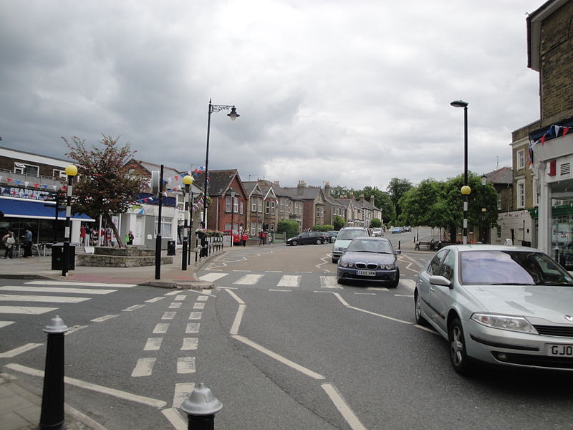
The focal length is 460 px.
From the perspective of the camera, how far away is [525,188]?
3659cm

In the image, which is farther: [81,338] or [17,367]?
[81,338]

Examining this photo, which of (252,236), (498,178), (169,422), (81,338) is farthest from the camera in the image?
(252,236)

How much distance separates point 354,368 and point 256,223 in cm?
5504

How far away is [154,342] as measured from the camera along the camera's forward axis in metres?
6.56

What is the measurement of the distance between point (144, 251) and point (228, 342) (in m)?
14.3

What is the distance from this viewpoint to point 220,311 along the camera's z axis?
9195 mm

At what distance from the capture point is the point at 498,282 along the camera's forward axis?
585 centimetres

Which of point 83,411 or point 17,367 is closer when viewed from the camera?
point 83,411

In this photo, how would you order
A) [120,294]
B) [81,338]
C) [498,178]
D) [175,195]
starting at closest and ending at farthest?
[81,338], [120,294], [175,195], [498,178]

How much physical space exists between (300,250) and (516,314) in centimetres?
3244

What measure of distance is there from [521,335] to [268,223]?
58.7 metres

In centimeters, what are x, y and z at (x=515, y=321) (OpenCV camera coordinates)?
(234, 109, 466)

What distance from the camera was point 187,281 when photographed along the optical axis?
13.4 meters

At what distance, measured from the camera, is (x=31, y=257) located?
23.9 metres

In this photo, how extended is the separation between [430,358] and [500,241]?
43.5 m

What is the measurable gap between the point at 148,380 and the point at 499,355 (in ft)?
12.1

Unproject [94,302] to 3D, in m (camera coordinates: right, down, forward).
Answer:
(-4.12, 1.89, 9.81)

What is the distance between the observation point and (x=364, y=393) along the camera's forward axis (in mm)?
4629

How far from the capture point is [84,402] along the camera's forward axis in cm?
432

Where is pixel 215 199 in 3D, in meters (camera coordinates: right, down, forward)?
(-8.34, -1.80, 53.34)

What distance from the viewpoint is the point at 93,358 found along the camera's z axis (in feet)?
19.0

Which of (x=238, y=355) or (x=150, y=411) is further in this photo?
(x=238, y=355)
